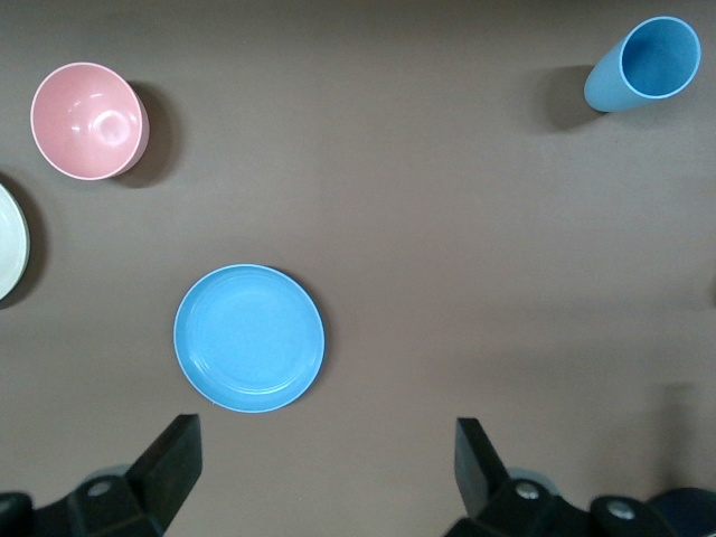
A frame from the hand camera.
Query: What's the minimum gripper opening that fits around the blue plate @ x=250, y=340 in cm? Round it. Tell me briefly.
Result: Looks like 20 cm.
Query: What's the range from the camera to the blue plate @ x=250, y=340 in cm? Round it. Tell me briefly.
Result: It's roughly 58 cm from the lens.
